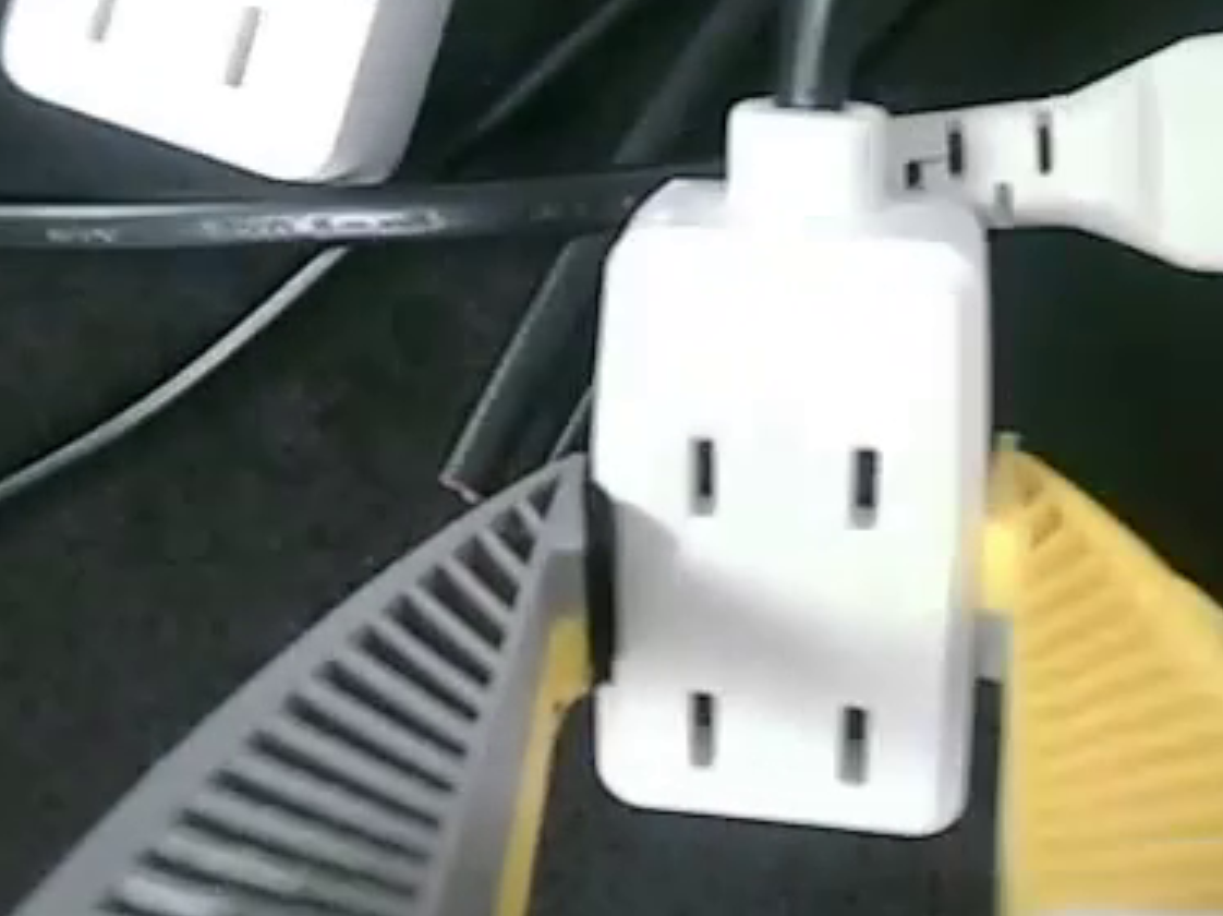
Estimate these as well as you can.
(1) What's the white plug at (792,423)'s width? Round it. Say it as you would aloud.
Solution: three centimetres
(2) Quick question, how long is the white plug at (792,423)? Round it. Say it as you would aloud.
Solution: five centimetres
